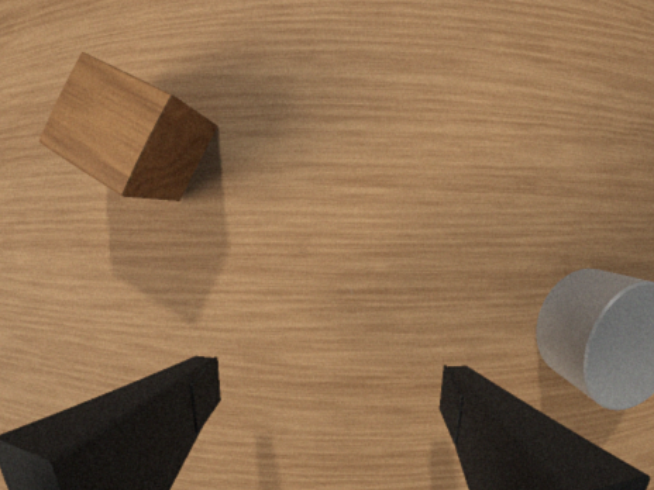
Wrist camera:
Operator: Estimate the true distance between the block at pixel (126, 131) and the cylinder at pixel (611, 335). Measure in millimetres.
Robot: I'd say 177 mm.
Operator: Estimate the true distance between the surface at (65, 306) and the surface at (639, 411). Measure in millimetres.
Robot: I'd say 301 mm.
Operator: Estimate the true distance between the surface at (3, 251) and the surface at (344, 306). Measure in millimetres.
Robot: I'd say 183 mm.
Operator: Estimate the true distance between the surface at (267, 138) and the surface at (295, 264). Measure in millimetres.
Robot: I'd say 52 mm.
Operator: Figure out whether the block at pixel (126, 131) or the surface at (65, 306) is nearer the camera.
Robot: The closer one is the block at pixel (126, 131).
